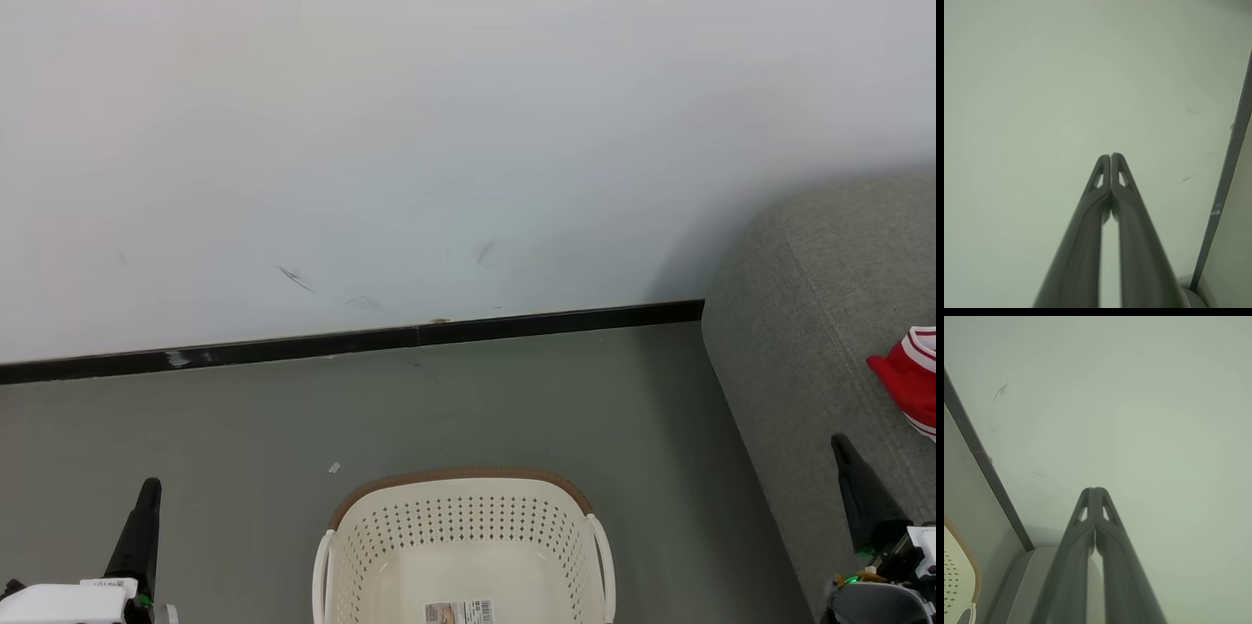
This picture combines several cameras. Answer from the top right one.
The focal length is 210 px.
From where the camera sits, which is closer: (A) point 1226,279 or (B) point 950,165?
(B) point 950,165

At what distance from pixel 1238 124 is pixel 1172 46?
0.32 meters

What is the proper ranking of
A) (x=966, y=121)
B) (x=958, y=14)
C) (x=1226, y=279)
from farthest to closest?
1. (x=1226, y=279)
2. (x=966, y=121)
3. (x=958, y=14)

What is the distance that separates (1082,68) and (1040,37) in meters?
0.11

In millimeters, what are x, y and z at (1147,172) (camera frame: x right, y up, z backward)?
(164, -60, -686)

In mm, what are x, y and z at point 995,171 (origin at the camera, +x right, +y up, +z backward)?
(-288, -49, -601)

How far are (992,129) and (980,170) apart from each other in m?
0.14

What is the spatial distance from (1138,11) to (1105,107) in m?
0.22

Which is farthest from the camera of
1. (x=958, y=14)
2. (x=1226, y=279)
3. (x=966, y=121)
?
(x=1226, y=279)

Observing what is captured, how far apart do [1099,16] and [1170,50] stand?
0.18 meters

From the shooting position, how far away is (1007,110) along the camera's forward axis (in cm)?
50.5

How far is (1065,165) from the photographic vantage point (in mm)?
625

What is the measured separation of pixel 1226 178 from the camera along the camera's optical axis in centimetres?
72.2

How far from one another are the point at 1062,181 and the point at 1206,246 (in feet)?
2.43

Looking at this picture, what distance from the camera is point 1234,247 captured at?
73.2 centimetres

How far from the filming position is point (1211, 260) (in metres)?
0.90

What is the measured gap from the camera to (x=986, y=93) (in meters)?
0.47

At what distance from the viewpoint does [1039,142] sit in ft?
1.88

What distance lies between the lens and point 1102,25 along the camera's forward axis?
431mm

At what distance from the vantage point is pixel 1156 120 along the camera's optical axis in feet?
1.88

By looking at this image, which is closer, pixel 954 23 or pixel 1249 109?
pixel 954 23

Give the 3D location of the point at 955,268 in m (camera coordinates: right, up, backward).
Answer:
(-0.548, -0.440, -0.799)
